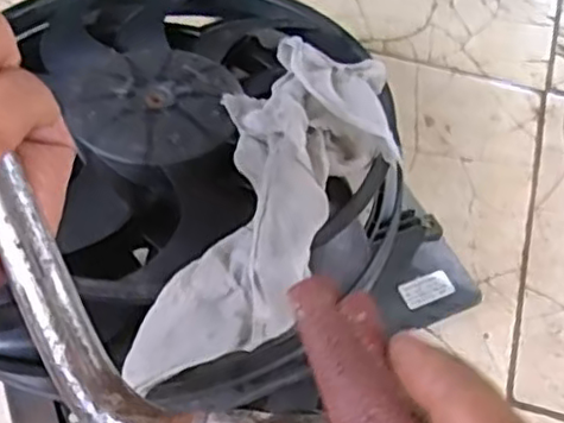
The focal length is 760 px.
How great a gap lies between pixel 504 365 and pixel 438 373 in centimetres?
58.6

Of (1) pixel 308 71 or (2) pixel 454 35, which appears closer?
(1) pixel 308 71

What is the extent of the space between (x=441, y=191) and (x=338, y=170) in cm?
27.4

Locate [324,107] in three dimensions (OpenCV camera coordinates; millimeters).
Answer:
(33, -80, 582)

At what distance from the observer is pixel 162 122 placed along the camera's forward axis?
1.964 feet

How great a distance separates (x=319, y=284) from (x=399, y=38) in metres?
0.757

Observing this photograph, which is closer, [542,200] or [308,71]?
[308,71]

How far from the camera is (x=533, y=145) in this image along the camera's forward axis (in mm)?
858

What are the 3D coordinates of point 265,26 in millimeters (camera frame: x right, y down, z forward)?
(-16, -175, 716)

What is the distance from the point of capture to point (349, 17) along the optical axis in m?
0.934

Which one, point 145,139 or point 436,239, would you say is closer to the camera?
point 145,139

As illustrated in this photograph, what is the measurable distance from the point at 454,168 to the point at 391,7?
0.236m

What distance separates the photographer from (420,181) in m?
0.829

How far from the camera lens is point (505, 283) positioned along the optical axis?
0.779 metres

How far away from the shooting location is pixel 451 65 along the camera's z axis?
2.975 ft

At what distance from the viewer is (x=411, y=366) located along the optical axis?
0.191m

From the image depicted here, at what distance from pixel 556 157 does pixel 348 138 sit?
36.9cm

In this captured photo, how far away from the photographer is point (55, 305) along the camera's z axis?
22.8 centimetres

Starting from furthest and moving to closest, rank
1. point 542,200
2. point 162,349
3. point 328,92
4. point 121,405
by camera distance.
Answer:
point 542,200 > point 328,92 > point 162,349 > point 121,405

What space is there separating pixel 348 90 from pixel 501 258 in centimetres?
30.8

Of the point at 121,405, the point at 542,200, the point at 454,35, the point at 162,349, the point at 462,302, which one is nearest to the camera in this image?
the point at 121,405

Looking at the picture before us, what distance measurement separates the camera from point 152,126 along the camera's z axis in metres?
0.596

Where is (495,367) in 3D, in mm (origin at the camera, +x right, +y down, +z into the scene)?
(206, 150, 733)
